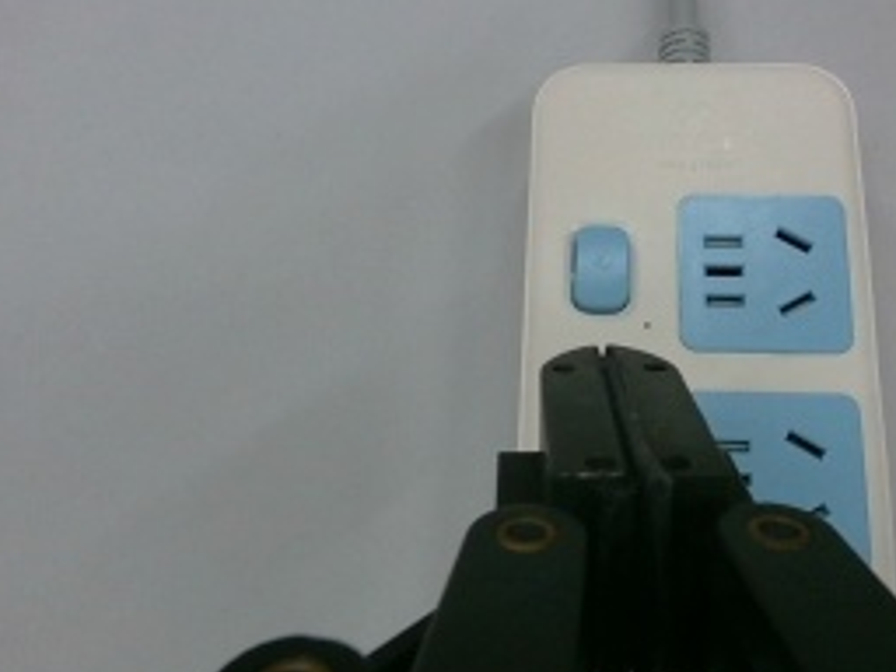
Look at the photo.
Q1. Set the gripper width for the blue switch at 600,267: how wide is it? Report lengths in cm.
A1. 1.2 cm

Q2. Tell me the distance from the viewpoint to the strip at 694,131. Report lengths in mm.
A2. 165 mm

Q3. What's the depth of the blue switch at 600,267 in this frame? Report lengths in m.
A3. 0.157 m

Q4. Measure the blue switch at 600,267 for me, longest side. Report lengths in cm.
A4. 1.9 cm

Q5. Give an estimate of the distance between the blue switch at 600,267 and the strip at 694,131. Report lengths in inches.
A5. 1.5 in

